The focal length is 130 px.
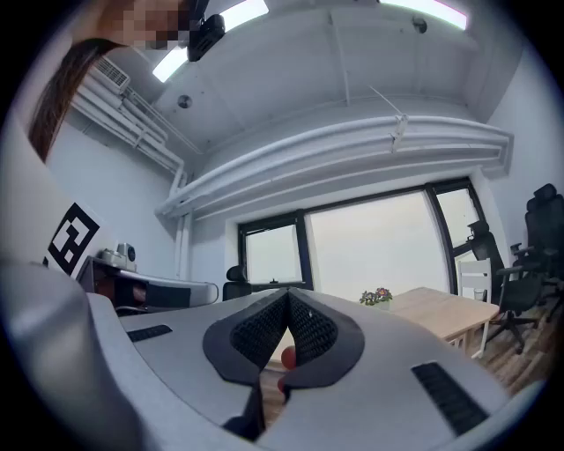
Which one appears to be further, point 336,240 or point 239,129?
point 239,129

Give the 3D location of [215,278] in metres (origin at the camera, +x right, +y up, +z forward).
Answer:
(-0.910, -0.675, 1.466)

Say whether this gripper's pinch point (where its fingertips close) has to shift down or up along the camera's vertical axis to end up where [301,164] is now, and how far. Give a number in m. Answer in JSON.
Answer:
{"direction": "up", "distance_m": 0.595}

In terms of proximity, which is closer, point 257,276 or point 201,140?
point 257,276

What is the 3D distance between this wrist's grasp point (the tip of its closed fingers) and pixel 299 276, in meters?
1.48

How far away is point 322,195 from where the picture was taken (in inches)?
51.58

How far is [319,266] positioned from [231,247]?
3.693 ft

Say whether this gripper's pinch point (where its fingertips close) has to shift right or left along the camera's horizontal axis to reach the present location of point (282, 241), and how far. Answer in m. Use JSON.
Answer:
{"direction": "left", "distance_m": 0.069}

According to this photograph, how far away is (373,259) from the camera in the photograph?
1268 mm

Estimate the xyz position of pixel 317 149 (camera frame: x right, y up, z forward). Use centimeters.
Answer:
(25.0, 64.7, 103.5)

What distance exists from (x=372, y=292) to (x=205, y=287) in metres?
1.58

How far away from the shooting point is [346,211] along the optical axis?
149.2cm

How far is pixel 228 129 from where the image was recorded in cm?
175.4

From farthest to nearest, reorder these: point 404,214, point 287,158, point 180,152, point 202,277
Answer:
point 180,152 → point 202,277 → point 404,214 → point 287,158

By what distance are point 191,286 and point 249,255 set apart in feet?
5.78

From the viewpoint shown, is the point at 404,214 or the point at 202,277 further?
the point at 202,277

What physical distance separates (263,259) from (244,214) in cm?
63.1

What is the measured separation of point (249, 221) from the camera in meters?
1.83

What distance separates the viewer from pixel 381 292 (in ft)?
2.30

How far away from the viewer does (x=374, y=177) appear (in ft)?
3.80

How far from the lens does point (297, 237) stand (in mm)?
1526

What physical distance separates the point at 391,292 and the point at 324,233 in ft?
3.28

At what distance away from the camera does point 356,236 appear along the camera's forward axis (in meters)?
1.39

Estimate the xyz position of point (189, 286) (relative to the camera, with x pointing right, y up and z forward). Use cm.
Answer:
(-9.8, -6.1, 10.6)

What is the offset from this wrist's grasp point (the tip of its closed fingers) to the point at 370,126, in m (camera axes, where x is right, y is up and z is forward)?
(0.619, 0.788, 0.656)

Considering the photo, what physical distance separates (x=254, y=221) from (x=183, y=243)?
3.471 ft

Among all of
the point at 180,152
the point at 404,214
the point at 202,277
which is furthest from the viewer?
the point at 180,152
